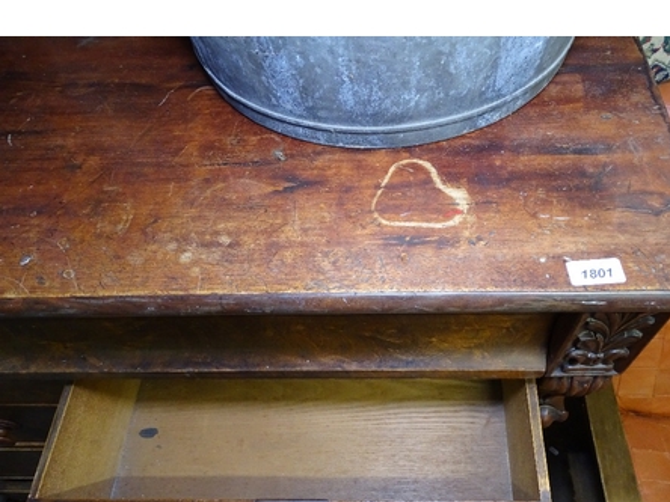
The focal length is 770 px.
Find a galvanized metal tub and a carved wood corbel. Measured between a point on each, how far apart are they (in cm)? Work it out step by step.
Galvanized metal tub: pixel (379, 85), depth ≈ 61.7 cm
Carved wood corbel: pixel (590, 355), depth ≈ 69.2 cm
Offset across the image ≈ 28.9 cm
Depth offset = 69.2 - 61.7 = 7.5 cm
Total distance = √(offset across the image² + depth offset²) = √(28.9² + 7.5²) = 29.9 cm
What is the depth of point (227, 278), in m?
0.616
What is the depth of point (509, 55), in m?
0.635
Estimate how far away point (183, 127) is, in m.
0.706
